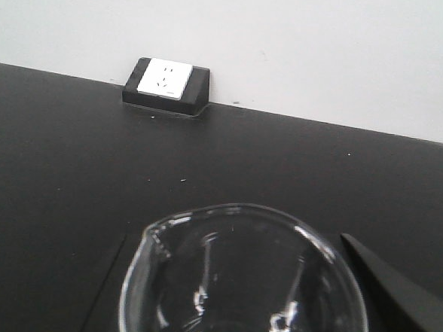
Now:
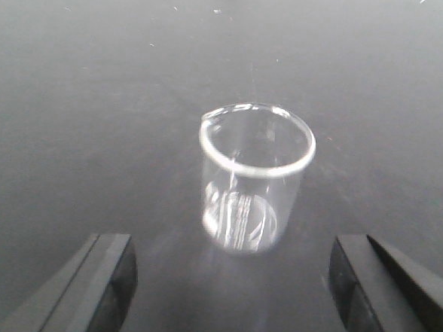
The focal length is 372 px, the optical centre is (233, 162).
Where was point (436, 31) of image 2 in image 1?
[361, 184]
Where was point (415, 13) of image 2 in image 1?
[344, 165]
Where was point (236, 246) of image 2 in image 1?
out of view
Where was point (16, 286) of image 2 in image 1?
out of view
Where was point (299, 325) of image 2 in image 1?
out of view
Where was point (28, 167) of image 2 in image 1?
out of view
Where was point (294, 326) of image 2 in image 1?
out of view
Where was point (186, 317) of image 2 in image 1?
out of view
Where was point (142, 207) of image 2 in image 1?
out of view
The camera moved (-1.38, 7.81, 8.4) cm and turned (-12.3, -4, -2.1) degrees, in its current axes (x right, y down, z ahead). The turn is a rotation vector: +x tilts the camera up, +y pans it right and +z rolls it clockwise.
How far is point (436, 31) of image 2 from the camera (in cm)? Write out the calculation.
Same point in image 1: (361, 184)
Lens distortion: small
Without the rotation = (361, 184) rotated by (12.3, 4, 2.1) degrees = (393, 109)
Shift in y = 109 - 31 = 78 px
Pixels from centre = 109 - 162 = -53 px
Depth = (focal length * move down - pixels from centre * move ahead) / shift = (372 * 7.81 - (-53) * 8.4) / 78 = (2905.32 - (-445.2)) / 78 = 3350.52 / 78 = 43.0 cm
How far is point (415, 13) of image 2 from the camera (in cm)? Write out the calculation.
Same point in image 1: (344, 165)
Lens distortion: small
Without the rotation = (344, 165) rotated by (12.3, 4, 2.1) degrees = (377, 88)
Shift in y = 88 - 13 = 75 px
Pixels from centre = 88 - 162 = -74 px
Depth = (focal length * move down - pixels from centre * move ahead) / shift = (372 * 7.81 - (-74) * 8.4) / 75 = (2905.32 - (-621.6)) / 75 = 3526.92 / 75 = 47.0 cm
